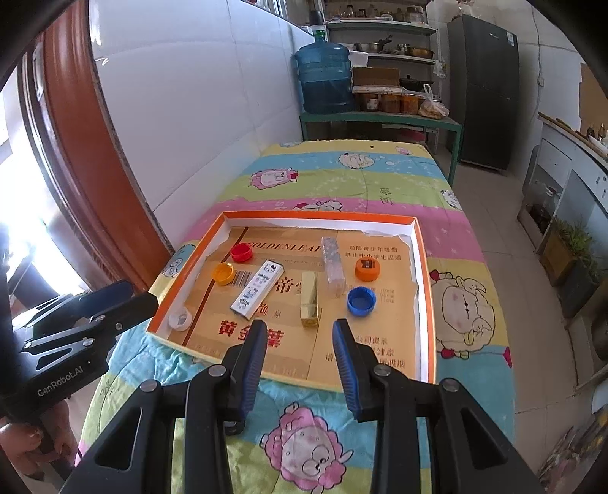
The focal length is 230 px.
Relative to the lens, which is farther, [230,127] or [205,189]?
[230,127]

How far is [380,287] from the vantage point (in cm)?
25.8

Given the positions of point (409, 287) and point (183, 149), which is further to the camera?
point (183, 149)

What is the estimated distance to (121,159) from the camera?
24.6cm

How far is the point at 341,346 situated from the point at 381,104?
48.13 inches

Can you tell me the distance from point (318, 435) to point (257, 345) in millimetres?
134

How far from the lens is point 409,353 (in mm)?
201

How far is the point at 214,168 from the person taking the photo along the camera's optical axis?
47.5 centimetres

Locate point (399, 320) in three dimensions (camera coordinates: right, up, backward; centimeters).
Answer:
(10.3, -5.9, -22.7)

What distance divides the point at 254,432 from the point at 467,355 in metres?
0.224

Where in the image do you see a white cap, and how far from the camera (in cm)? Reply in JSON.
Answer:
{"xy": [179, 318], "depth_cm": 25.4}

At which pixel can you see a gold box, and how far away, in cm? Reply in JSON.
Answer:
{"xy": [309, 298], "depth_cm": 23.9}

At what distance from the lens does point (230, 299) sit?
27.4 cm

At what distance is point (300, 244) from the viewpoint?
12.89 inches

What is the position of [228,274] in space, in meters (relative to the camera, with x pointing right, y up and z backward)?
(-0.094, -0.012, -0.287)

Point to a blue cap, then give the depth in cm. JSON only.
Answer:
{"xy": [361, 300], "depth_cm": 24.5}

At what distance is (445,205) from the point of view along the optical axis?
36.1 cm

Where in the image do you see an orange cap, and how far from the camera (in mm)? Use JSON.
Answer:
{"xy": [223, 274], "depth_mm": 291}

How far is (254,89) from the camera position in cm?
56.7

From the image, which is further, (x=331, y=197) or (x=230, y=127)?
(x=230, y=127)

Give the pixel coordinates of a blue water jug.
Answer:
(325,80)

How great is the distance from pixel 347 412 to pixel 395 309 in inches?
4.72

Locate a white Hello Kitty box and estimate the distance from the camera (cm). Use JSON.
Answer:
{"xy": [257, 288], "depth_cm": 26.5}
